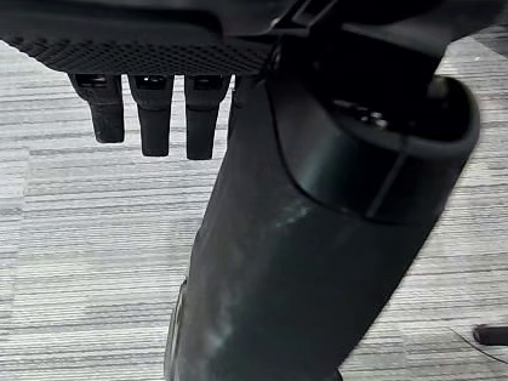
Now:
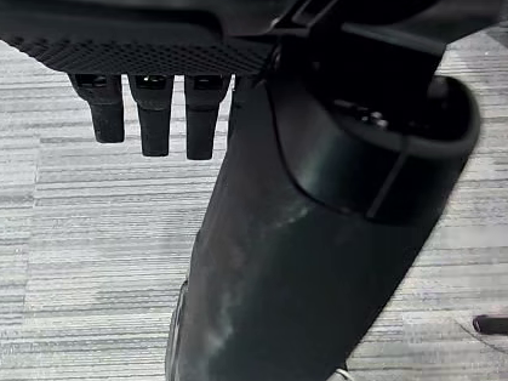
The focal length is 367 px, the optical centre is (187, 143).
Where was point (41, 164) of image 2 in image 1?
[30, 176]
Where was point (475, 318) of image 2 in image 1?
[475, 328]
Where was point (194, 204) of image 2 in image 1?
[186, 214]
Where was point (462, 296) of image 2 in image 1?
[461, 305]
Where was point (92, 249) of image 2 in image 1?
[82, 262]
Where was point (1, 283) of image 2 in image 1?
out of view
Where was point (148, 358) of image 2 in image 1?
[139, 375]
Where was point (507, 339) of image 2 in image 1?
out of view
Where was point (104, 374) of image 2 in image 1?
out of view
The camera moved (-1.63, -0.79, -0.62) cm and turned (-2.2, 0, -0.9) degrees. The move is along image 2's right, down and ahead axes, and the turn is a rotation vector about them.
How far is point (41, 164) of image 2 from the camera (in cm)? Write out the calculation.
Match in image 1: (30, 176)
Lens distortion: small
With the camera's turn undone = (30, 176) rotated by (2.2, 0, 0.9) degrees = (30, 159)
Parallax in x = 30 - 41 = -11 px
Pixels from centre = 30 - 187 = -157 px
Depth = (focal length * move right - pixels from centre * move ahead) / parallax = (367 * (-1.63) - (-157) * (-0.62)) / (-11) = (-598.21 - 97.34) / (-11) = -695.55 / (-11) = 63.2 cm
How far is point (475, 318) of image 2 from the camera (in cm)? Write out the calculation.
Match in image 1: (475, 328)
Lens distortion: small
With the camera's turn undone = (475, 328) rotated by (2.2, 0, 0.9) degrees = (467, 315)
Parallax in x = 467 - 475 = -8 px, too small to triangulate
Depth: about 54.0 cm
